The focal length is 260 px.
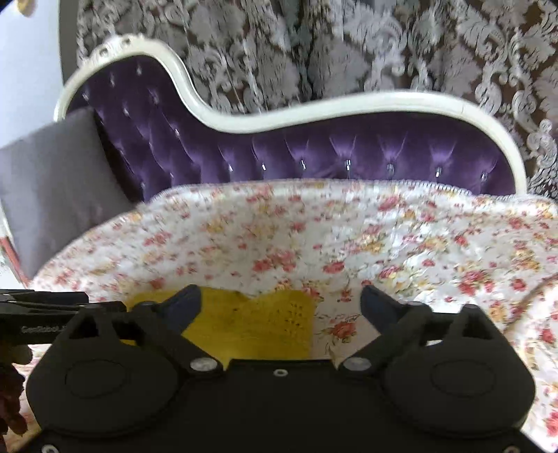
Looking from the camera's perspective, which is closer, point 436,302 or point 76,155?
point 436,302

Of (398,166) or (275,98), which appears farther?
(275,98)

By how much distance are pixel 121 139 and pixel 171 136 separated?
6.72 inches

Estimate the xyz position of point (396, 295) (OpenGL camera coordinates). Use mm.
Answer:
(118, -70, -244)

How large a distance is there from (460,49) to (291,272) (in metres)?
0.511

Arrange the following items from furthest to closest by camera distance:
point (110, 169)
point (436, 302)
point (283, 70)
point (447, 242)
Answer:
point (110, 169), point (283, 70), point (447, 242), point (436, 302)

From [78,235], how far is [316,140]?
594mm

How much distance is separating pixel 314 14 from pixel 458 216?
1.548 feet

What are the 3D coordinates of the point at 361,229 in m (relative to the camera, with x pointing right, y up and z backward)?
(0.116, -0.003, -0.365)

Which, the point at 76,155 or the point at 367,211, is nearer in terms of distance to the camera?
the point at 367,211

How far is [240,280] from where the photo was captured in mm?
304

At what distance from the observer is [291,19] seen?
1.540ft

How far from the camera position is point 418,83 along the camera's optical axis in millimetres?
424

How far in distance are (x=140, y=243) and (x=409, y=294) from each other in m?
0.442

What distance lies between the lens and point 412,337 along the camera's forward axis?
64 millimetres

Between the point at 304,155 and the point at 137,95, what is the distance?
0.516 meters

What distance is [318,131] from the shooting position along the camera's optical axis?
50.0 centimetres

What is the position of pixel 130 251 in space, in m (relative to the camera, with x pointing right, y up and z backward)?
(-0.272, -0.043, -0.415)

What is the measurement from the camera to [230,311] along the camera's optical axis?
250 mm

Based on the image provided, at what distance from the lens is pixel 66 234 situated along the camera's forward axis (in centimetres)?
46.3

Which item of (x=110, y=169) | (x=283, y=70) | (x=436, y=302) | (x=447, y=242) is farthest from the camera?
(x=110, y=169)

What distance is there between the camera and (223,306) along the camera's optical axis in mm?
256

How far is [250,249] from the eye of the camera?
361 millimetres
